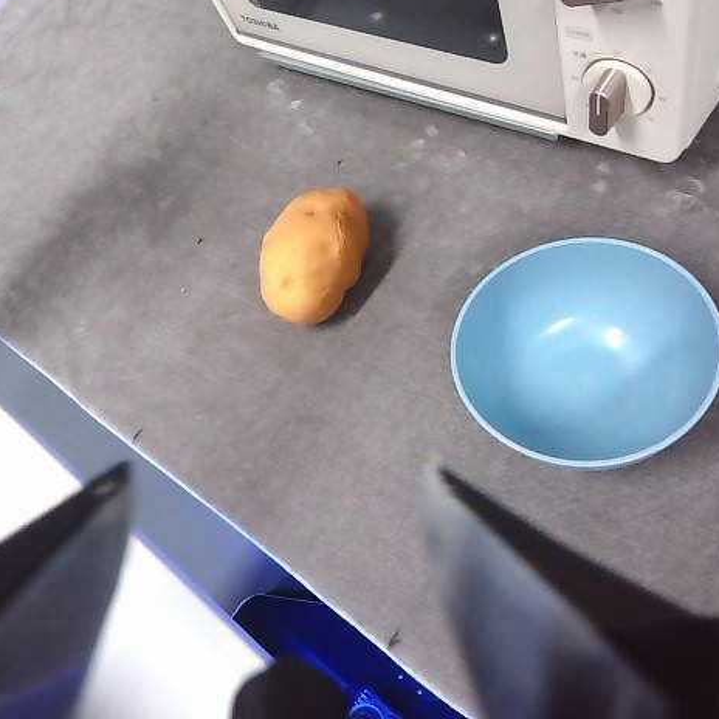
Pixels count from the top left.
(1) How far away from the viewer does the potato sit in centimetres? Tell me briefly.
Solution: Its depth is about 42.9 cm.
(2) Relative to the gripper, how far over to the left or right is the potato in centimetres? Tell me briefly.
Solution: It comes to 2.2 cm right.
